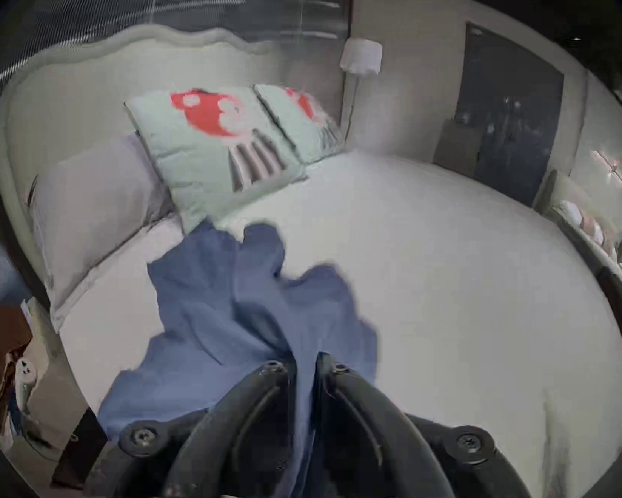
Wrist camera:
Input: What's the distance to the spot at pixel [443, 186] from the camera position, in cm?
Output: Approximately 76.0 centimetres
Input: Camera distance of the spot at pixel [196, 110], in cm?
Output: Approximately 39.3 centimetres
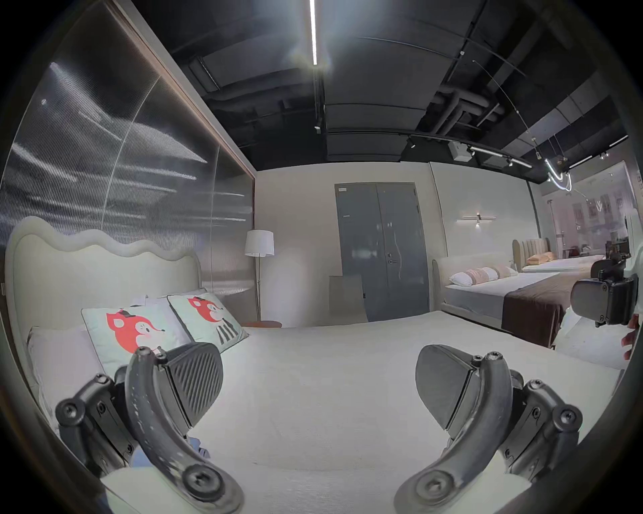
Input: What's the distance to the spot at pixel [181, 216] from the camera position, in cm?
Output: Approximately 129.9 centimetres
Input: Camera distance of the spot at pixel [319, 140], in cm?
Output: Approximately 310.3 centimetres
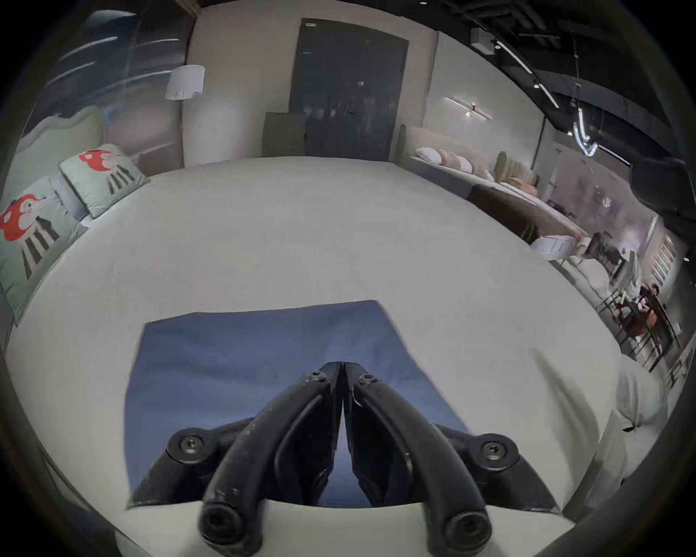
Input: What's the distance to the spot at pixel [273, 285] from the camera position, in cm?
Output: Approximately 21.6 centimetres
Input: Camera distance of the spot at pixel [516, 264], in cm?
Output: Approximately 35.3 centimetres
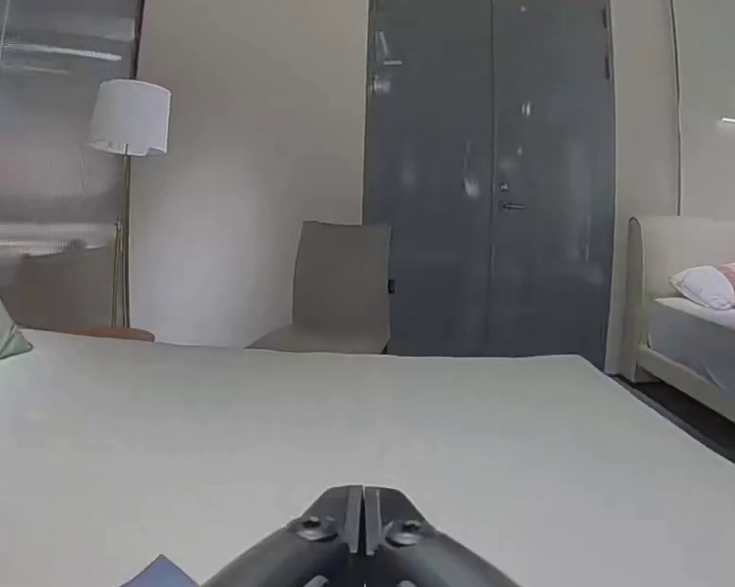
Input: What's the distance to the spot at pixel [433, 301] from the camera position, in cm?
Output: Approximately 295.6 centimetres
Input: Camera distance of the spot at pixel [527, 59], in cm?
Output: Approximately 277.1 centimetres
